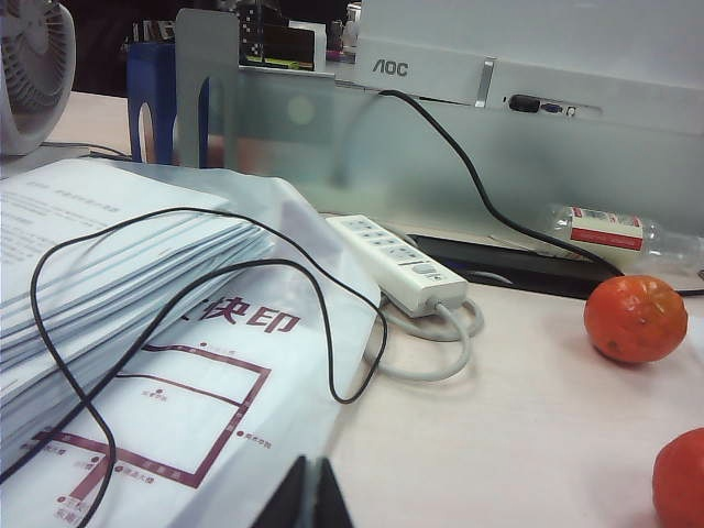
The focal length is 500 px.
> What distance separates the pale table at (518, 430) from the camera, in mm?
About 350 millimetres
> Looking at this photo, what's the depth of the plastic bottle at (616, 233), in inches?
About 23.2 inches
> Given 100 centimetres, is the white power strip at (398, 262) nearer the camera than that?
Yes
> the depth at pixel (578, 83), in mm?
About 716 millimetres
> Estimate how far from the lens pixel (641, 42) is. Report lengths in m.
About 0.684 metres
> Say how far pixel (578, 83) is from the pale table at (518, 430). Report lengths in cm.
About 56.1 centimetres
